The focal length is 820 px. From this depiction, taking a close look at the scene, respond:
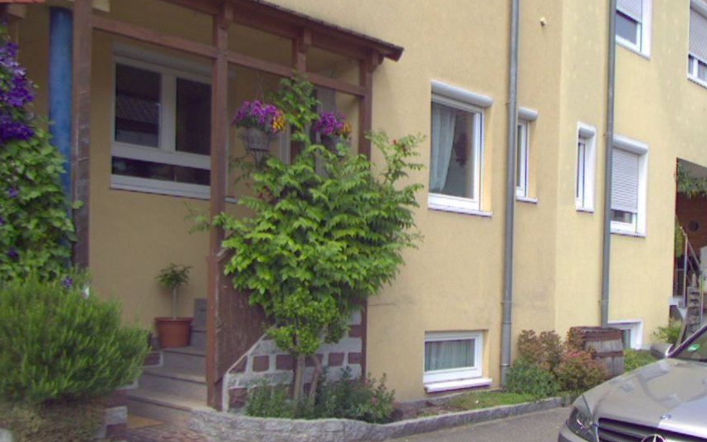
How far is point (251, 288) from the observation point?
6969 mm

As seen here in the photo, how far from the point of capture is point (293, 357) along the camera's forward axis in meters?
7.19

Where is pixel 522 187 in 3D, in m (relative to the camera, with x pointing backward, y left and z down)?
(-10.60, -2.19, -0.40)

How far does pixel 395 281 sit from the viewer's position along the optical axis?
858 cm

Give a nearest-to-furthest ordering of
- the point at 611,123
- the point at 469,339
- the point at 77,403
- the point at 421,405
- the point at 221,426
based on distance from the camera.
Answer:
the point at 77,403
the point at 221,426
the point at 421,405
the point at 469,339
the point at 611,123

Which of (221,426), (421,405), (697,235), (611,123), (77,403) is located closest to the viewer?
(77,403)

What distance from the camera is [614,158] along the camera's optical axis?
40.8 ft

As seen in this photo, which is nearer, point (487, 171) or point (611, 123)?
point (487, 171)

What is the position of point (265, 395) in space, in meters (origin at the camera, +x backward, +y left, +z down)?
(-6.88, 0.73, 1.41)

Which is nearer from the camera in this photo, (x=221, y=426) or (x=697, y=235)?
(x=221, y=426)

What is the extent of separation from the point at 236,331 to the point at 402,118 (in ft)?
9.99

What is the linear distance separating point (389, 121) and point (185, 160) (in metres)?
2.13

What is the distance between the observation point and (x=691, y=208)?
656 inches

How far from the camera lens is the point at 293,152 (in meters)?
7.47

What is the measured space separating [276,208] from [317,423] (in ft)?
5.93

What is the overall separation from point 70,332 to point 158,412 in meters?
2.25

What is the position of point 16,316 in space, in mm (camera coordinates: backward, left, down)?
(-4906, 1979, 545)

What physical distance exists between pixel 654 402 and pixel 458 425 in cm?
340

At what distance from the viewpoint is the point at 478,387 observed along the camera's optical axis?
9421mm

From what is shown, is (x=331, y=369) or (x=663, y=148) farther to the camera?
(x=663, y=148)

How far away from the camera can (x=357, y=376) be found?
24.6ft

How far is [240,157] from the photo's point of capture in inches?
300

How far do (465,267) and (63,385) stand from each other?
5.46 metres
